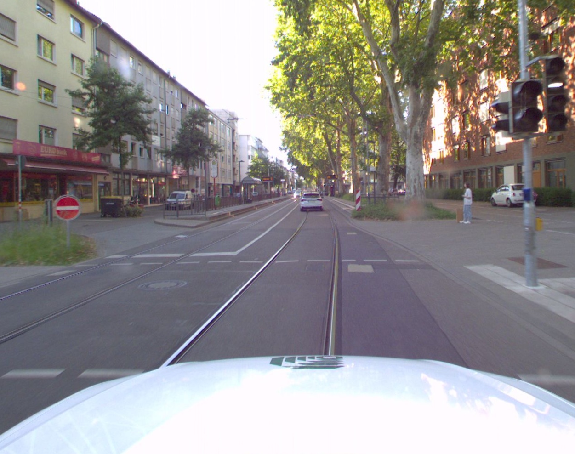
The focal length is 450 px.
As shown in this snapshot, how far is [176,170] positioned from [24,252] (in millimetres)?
40156

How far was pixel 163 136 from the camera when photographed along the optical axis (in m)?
50.6

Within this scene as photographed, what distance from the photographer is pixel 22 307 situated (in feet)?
21.1

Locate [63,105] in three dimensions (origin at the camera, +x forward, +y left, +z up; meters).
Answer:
(30.24, 15.25, 8.23)

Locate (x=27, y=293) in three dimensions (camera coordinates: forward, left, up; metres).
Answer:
(7.40, 4.16, -1.03)

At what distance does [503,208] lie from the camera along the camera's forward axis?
26300 mm

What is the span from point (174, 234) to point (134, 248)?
398cm

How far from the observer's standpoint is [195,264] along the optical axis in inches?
383

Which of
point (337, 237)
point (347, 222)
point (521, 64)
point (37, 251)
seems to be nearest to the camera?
point (521, 64)

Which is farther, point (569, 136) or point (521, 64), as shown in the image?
point (569, 136)

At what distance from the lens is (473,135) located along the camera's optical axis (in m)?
42.9

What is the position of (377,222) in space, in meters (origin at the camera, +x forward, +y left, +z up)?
(19.33, -3.95, 0.25)

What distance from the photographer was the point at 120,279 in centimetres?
828

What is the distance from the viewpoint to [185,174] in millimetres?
54350

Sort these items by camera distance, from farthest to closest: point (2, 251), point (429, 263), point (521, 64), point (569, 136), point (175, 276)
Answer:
point (569, 136)
point (2, 251)
point (429, 263)
point (175, 276)
point (521, 64)

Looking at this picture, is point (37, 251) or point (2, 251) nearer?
point (2, 251)

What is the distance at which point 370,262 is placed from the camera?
945cm

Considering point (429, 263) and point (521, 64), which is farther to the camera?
point (429, 263)

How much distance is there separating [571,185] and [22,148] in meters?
31.6

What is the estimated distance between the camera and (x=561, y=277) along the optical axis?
737 centimetres

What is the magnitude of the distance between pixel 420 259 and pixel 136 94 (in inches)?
978

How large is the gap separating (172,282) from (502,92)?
20.8 feet

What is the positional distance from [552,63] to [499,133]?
1.28m
